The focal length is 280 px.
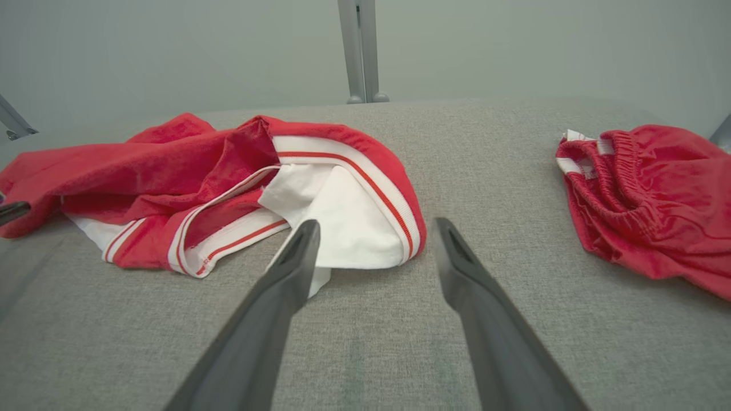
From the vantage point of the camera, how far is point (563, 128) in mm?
293

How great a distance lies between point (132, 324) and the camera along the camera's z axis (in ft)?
0.57

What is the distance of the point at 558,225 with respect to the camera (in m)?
0.20

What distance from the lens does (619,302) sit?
0.537 ft

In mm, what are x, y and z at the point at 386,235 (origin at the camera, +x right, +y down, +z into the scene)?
(13, 19, 171)

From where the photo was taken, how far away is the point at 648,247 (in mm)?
162

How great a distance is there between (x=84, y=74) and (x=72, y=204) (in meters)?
0.65

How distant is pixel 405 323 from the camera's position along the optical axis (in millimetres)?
165

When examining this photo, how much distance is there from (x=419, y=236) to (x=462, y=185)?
3.33 inches

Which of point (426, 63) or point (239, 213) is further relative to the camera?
point (426, 63)

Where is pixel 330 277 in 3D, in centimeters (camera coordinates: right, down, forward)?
(-2.3, 4.8, 18.6)

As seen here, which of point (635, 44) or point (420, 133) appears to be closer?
point (420, 133)

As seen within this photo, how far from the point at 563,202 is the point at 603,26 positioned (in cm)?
56.5

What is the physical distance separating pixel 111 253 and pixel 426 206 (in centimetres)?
24.2

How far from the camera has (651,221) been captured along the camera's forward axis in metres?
0.16

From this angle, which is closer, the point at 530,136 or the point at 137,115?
the point at 530,136

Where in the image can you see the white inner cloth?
[342, 222]

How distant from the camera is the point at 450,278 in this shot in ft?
0.29
